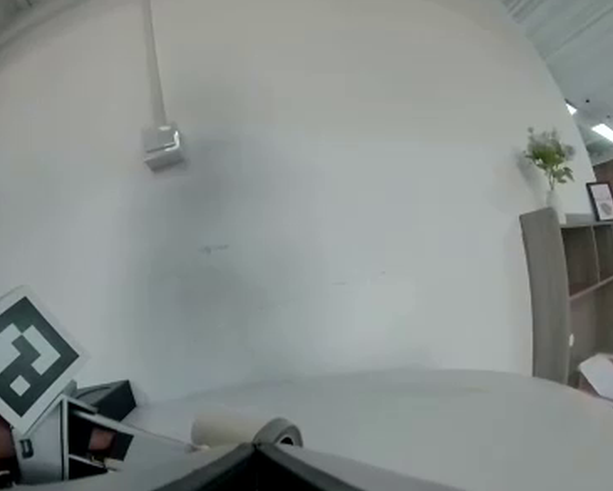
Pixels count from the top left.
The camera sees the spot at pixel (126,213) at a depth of 0.50 m.
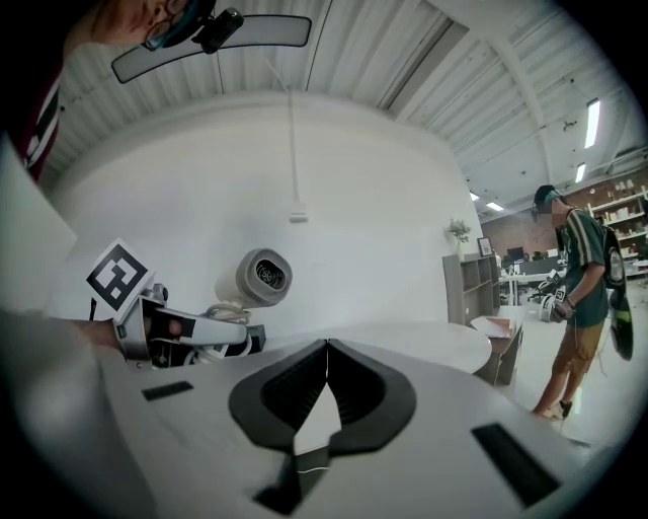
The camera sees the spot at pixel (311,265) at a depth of 0.71 m.
